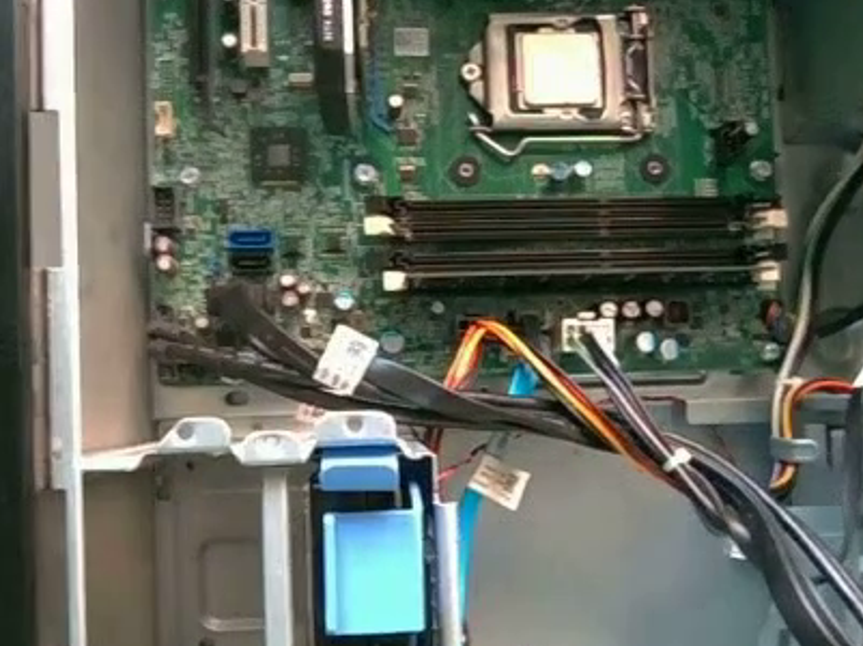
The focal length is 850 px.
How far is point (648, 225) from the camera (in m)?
0.327
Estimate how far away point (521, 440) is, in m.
0.347
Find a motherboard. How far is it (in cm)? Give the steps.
Pixel: (461, 82)
Opposite edges: (153, 116), (773, 116)
Apparent size = 773 − 153 = 620 px
Physical size ≈ 24.2 cm
Depth = focal length × physical size ÷ apparent size = 850 × 24.2 ÷ 620 = 33.2 cm
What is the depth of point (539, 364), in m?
0.282
